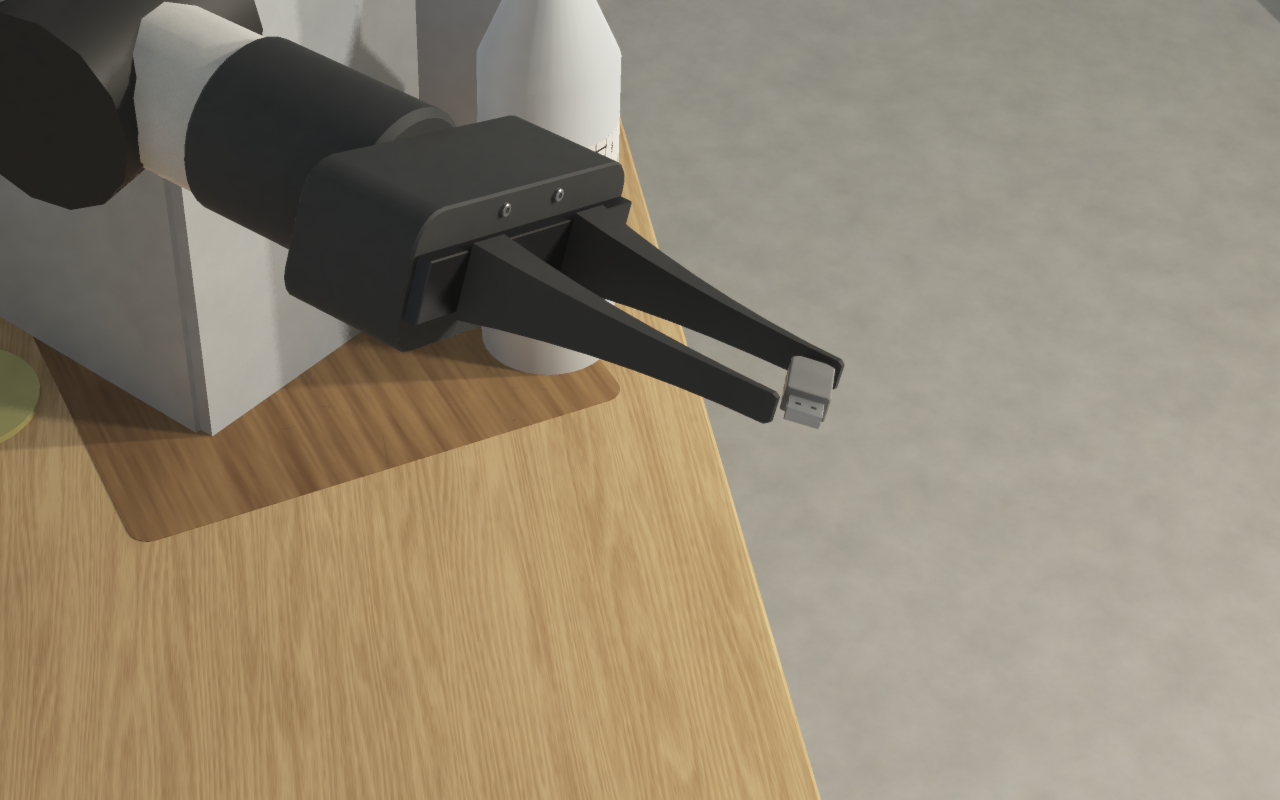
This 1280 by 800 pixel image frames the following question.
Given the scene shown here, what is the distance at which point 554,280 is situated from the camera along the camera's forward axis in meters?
0.757

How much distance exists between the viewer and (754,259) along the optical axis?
9.345 feet

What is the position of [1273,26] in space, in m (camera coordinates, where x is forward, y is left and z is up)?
(3.323, -0.931, 0.549)

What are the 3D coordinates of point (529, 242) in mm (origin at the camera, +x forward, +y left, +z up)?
(791, 39, 55)

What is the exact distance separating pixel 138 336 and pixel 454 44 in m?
0.303

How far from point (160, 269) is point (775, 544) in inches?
53.77

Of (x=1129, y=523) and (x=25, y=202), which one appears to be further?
(x=1129, y=523)

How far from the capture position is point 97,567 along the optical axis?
3.772ft

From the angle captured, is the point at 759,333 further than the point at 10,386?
No

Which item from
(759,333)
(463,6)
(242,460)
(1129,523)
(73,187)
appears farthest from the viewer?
(1129,523)

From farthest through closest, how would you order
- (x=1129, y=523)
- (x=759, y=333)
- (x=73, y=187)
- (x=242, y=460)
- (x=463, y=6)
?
1. (x=1129, y=523)
2. (x=463, y=6)
3. (x=242, y=460)
4. (x=73, y=187)
5. (x=759, y=333)

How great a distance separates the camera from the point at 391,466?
3.982ft

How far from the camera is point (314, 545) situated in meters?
1.167

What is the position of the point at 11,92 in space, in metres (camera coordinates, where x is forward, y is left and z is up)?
(0.844, 0.235, 0.115)

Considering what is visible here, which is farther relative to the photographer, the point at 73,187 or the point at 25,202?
the point at 25,202

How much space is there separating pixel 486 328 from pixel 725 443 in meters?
1.313

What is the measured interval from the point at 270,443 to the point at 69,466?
10.7 cm

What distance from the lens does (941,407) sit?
2.639 meters

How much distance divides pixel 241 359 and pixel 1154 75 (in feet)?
7.368

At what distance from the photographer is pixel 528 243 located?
31.13 inches

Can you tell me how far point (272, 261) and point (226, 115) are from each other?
39.9 cm

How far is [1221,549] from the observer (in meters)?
2.469

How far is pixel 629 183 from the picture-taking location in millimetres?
1423
